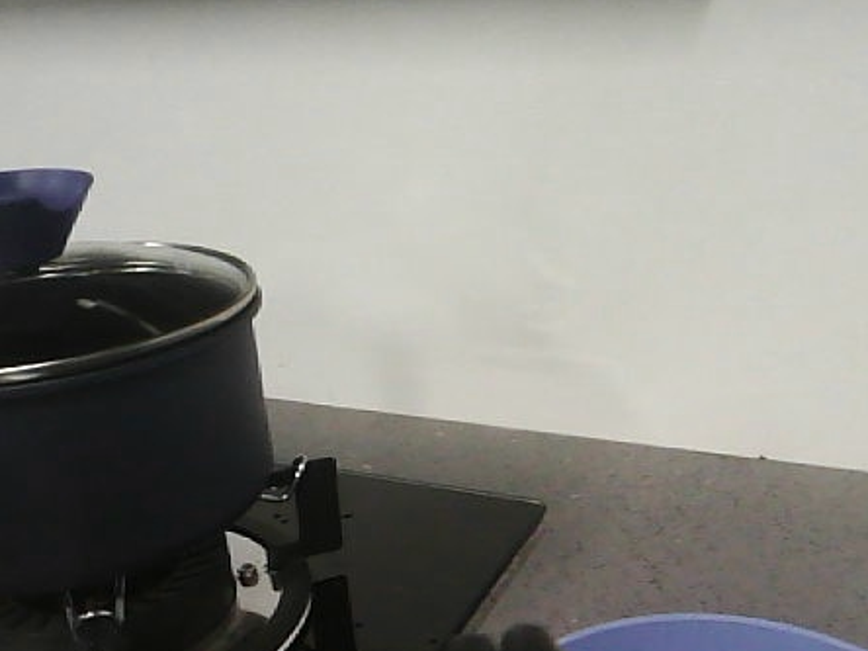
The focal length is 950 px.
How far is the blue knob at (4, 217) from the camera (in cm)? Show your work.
Real span ≈ 3.8 cm
Endpoints: (4, 171), (4, 270)
Span in the image = 270 − 171 = 99 px
Depth = focal length × real span ÷ span in the image = 950 × 3.8 ÷ 99 = 36.5 cm
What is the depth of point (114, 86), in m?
0.642
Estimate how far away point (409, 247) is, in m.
0.615
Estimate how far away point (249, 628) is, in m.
0.415
